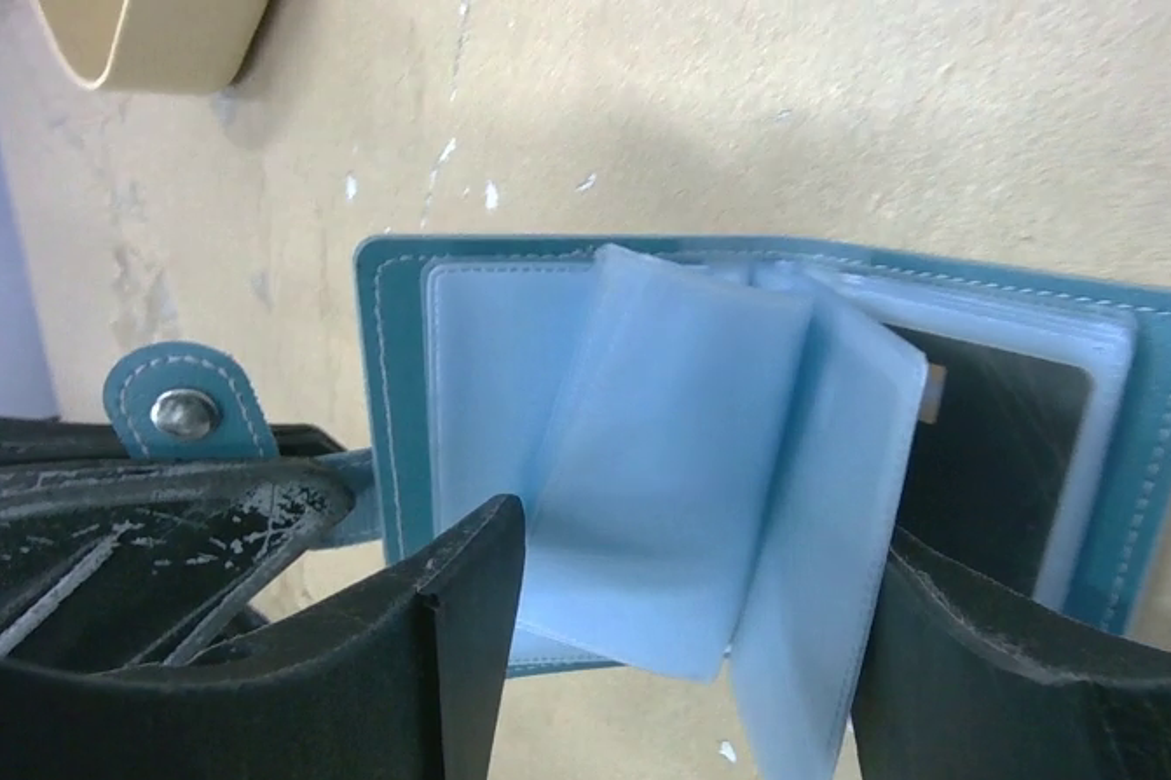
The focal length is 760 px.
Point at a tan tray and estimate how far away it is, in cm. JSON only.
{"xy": [135, 44], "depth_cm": 23.3}
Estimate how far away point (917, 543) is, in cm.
11.3
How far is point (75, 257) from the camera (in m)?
0.438
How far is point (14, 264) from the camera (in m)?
0.534
